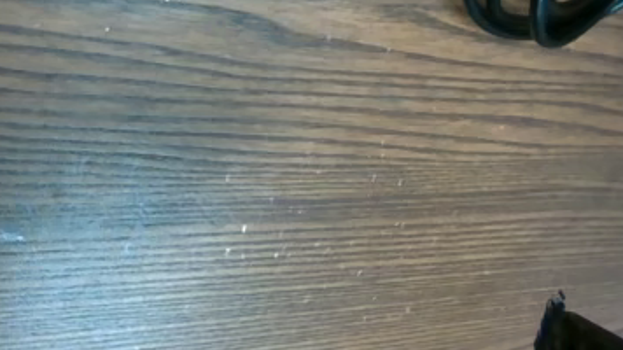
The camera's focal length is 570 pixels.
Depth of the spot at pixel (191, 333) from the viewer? Looks like 22.2 centimetres.
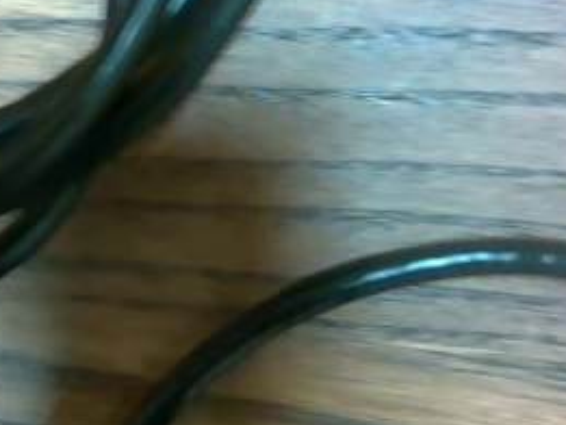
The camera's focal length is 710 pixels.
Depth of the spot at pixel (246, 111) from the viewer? Looks like 9.3 centimetres.
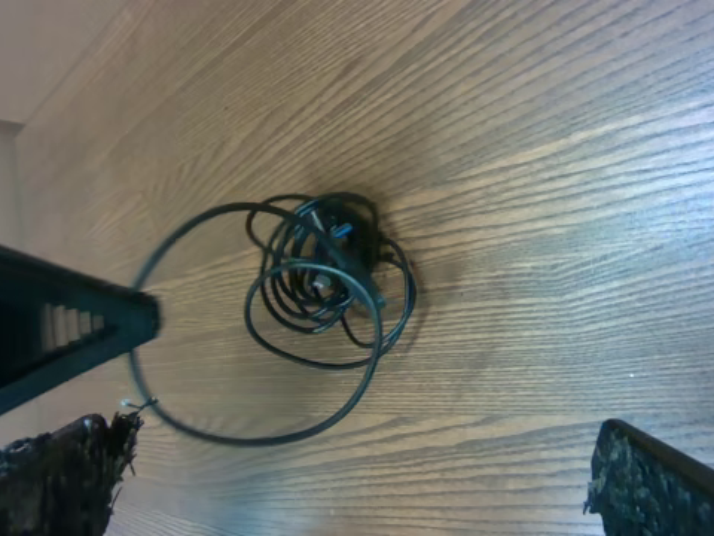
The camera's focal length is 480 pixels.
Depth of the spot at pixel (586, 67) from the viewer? Looks like 27.5 centimetres.
